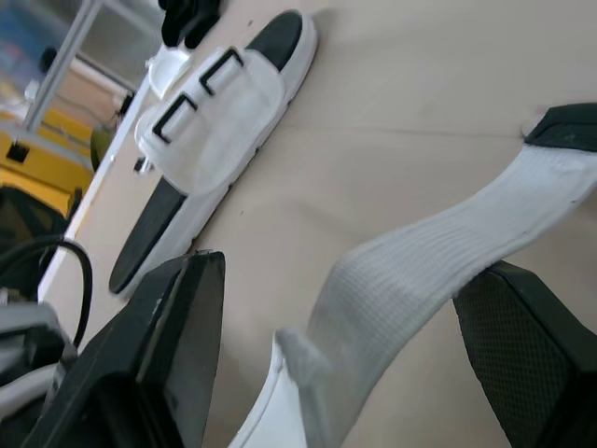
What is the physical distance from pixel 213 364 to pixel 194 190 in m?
0.189

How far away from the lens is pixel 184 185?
24.6 centimetres

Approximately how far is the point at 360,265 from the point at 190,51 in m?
0.587

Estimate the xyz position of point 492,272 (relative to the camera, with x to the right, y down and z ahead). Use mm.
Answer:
(40, 9, 76)

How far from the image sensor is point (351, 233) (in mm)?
169

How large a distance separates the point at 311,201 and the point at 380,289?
127mm

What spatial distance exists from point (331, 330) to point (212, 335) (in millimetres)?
27

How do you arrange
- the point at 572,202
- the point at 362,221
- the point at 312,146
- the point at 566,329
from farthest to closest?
the point at 312,146 > the point at 362,221 > the point at 572,202 > the point at 566,329

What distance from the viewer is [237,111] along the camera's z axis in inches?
9.55

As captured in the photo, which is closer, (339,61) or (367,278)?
(367,278)

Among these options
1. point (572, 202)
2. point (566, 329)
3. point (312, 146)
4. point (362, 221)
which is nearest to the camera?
point (566, 329)

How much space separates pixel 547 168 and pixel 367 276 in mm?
61

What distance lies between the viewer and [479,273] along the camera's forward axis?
79mm

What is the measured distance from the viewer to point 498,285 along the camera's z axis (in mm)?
73

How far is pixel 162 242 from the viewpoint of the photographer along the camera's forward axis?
0.865 ft

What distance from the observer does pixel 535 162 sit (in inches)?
4.02

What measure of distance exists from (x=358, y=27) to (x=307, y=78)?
0.049 m

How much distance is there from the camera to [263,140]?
261 millimetres

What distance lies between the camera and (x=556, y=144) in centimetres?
10.1

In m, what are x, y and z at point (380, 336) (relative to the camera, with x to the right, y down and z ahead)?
(0.017, 0.022, 0.075)

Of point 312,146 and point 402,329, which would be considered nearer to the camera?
point 402,329

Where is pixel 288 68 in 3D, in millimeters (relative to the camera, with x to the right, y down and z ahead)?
(-7, -112, 254)

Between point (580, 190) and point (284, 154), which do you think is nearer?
point (580, 190)
